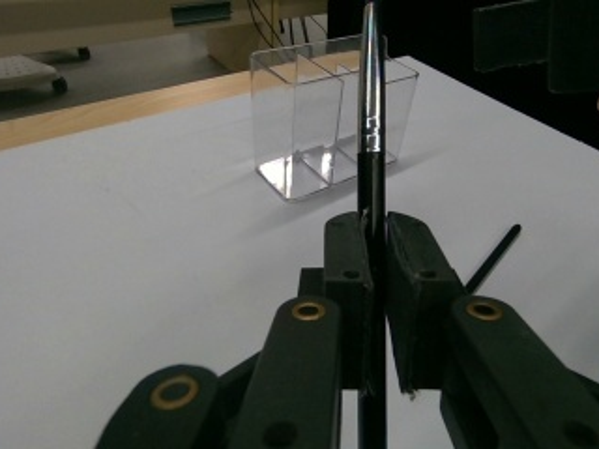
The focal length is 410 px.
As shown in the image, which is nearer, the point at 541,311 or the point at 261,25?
the point at 541,311

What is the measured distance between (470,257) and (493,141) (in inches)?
7.40

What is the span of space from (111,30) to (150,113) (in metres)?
1.093

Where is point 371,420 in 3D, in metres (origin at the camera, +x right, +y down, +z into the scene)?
(0.016, 0.043, 0.087)

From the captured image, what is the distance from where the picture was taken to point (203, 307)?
25.7 centimetres

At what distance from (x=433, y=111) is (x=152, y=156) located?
1.018 feet

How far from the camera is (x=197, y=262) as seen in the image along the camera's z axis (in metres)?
0.284

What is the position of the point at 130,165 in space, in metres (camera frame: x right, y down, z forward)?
(-0.145, -0.051, 0.362)

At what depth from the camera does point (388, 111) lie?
0.332 meters

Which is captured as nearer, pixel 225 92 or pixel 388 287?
pixel 388 287

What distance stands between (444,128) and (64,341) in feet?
1.288

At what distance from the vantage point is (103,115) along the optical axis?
458 millimetres

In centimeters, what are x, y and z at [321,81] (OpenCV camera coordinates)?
(1.5, -9.7, 27.5)

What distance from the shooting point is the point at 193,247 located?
0.964 ft

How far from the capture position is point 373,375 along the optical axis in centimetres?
8.7

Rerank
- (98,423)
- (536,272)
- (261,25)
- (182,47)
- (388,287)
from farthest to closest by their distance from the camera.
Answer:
(182,47)
(261,25)
(536,272)
(98,423)
(388,287)

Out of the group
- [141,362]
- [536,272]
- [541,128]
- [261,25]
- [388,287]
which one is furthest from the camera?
[261,25]

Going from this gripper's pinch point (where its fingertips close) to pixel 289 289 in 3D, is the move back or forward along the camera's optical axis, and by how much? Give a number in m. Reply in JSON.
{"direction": "forward", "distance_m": 0.157}

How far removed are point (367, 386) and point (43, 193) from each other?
0.331m

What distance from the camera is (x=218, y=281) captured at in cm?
27.3

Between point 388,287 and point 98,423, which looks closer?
point 388,287

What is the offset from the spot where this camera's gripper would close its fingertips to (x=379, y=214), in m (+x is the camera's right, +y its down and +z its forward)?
(-0.001, -0.010, -0.022)

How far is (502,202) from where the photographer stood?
1.125 ft

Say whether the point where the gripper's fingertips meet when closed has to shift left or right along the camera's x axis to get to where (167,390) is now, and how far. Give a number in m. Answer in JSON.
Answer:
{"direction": "left", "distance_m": 0.037}

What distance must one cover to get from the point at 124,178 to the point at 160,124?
89mm

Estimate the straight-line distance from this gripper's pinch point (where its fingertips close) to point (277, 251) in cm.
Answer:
18.5

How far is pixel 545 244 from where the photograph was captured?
0.307m
